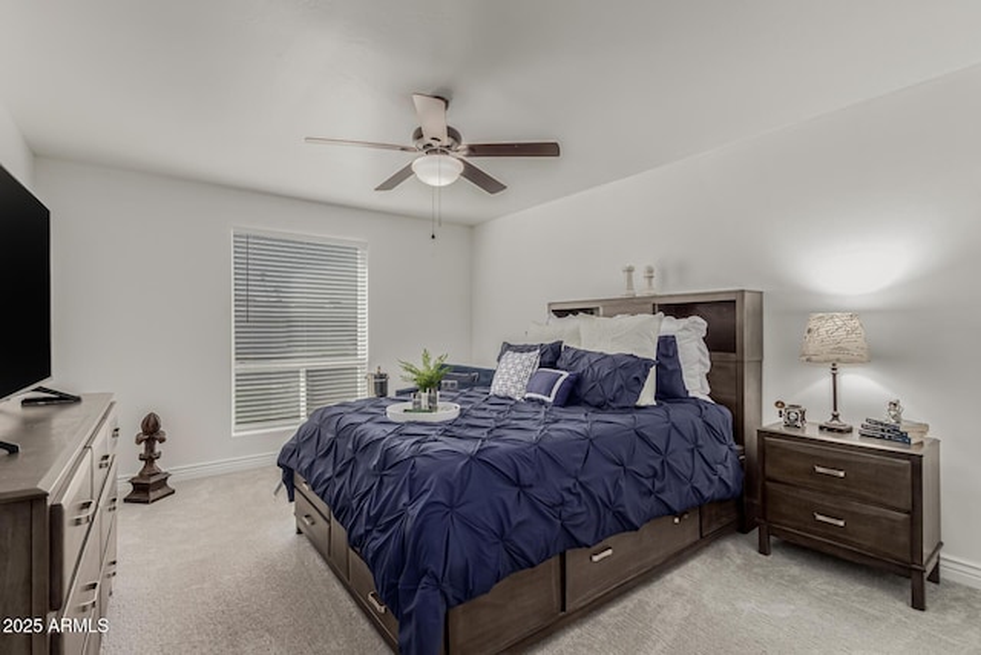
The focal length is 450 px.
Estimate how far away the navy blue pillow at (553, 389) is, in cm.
284.3
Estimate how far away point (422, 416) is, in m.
2.336
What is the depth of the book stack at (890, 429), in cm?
227.5
